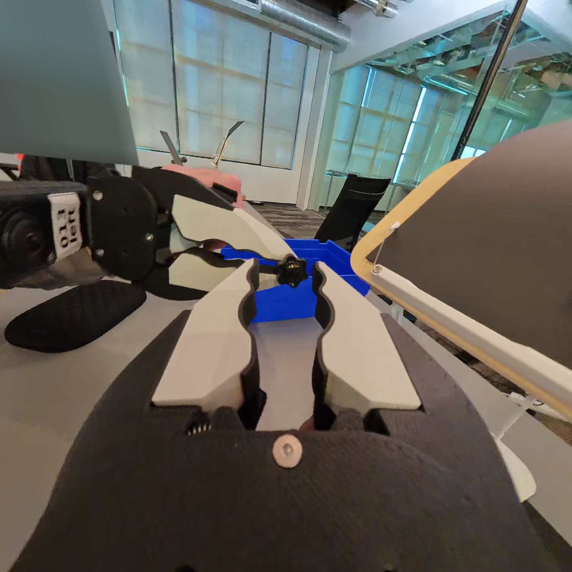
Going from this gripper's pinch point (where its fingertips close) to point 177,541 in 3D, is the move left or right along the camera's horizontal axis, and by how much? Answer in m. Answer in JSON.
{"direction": "left", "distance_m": 0.018}

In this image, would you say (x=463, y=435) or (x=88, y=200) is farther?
(x=88, y=200)

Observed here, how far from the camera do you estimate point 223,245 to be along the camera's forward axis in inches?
8.49

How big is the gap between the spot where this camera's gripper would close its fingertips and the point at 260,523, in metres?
0.125

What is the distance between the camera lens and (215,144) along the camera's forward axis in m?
4.497

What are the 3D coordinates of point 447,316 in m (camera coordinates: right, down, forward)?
(0.149, 0.028, 0.222)

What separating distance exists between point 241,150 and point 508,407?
5313 mm

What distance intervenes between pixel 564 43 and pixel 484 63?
1305mm

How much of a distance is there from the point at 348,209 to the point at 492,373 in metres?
1.394

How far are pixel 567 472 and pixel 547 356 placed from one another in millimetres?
240

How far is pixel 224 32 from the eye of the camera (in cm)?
380.6

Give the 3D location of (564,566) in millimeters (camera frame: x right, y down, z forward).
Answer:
(246, 249, 213)

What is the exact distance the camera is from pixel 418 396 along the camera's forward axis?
0.064m

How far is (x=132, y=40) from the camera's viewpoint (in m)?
3.495

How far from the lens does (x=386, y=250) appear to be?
32.0 cm

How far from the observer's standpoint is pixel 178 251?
186 mm

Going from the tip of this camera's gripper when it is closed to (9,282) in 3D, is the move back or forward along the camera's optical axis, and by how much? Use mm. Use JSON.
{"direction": "back", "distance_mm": 42}

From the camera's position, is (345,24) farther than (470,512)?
Yes

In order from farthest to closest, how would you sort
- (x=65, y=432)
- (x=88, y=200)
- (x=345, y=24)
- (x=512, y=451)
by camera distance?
1. (x=345, y=24)
2. (x=512, y=451)
3. (x=65, y=432)
4. (x=88, y=200)

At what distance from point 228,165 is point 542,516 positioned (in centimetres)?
528.1

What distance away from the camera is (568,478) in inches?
11.07

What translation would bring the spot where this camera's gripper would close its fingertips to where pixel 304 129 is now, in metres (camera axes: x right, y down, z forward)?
(0.379, -3.183, 4.740)

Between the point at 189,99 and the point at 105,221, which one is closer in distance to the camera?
the point at 105,221

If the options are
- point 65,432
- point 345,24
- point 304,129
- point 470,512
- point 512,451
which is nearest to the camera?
point 470,512

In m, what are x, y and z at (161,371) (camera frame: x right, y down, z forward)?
(-0.036, 0.025, 0.070)

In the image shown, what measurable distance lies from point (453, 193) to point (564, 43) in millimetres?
4117

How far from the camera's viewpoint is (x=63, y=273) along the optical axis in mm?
268
